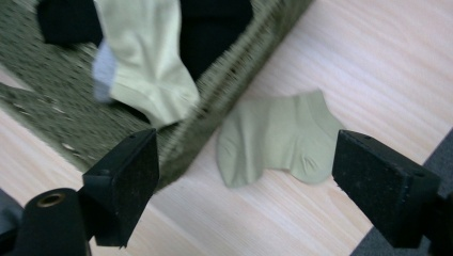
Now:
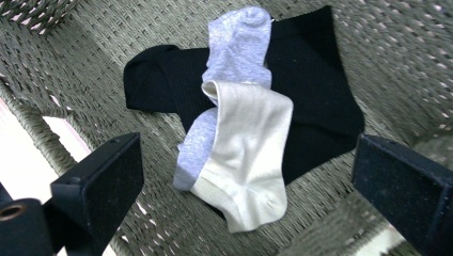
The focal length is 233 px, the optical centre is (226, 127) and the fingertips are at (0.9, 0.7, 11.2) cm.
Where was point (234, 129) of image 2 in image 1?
[122, 23]
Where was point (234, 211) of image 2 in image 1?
[152, 109]
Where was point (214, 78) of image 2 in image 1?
out of view
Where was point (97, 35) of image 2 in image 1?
out of view
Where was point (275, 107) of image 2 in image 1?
[158, 0]
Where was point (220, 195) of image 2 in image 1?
[136, 96]
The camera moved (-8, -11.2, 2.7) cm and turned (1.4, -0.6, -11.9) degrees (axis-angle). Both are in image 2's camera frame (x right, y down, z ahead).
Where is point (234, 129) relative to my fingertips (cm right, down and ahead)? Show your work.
Match in image 1: (122, 23)
Lens distortion: small
With the camera's turn undone = (122, 23) rotated by (-1.4, 0.6, 11.9) degrees = (149, 12)
Parallax in y = 12 − 129 = -117 px
Pixels from centre = 12 − 127 = -115 px
Depth = (focal length × move down − pixels from centre × move ahead) ÷ parallax = (233 × (-11.2) − (-115) × 2.7) ÷ (-117) = (-2609.6 − (-310.5)) ÷ (-117) = -2299.1 ÷ (-117) = 19.7 cm
Right of the camera = (x − centre x) × depth ÷ focal length = (234 − 226) × 19.7 ÷ 233 = 0.7 cm
Down from the camera = (y − centre y) × depth ÷ focal length = (129 − 127) × 19.7 ÷ 233 = 0.2 cm
Offset = (right, down, depth) − fingertips = (0.7, 0.2, 19.7) − (0.9, 0.7, 11.2) = (-0.2, -0.5, 8.5) cm
Would the fingertips close on that exact spot? no
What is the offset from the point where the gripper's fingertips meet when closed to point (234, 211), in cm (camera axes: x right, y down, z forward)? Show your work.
Match in image 1: (152, 109)
Lens distortion: small
With the camera's turn undone = (152, 109) rotated by (-1.4, 0.6, 11.9) degrees = (160, 100)
Parallax in y = 100 − 211 = -111 px
Pixels from centre = 100 − 127 = -27 px
Depth = (focal length × move down − pixels from centre × move ahead) ÷ parallax = (233 × (-11.2) − (-27) × 2.7) ÷ (-111) = (-2609.6 − (-72.9)) ÷ (-111) = -2536.7 ÷ (-111) = 22.9 cm
Right of the camera = (x − centre x) × depth ÷ focal length = (234 − 226) × 22.9 ÷ 233 = 0.8 cm
Down from the camera = (y − centre y) × depth ÷ focal length = (211 − 127) × 22.9 ÷ 233 = 8.3 cm
Offset = (right, down, depth) − fingertips = (0.8, 8.3, 22.9) − (0.9, 0.7, 11.2) = (-0.1, 7.6, 11.7) cm
Would the fingertips close on that exact spot? no
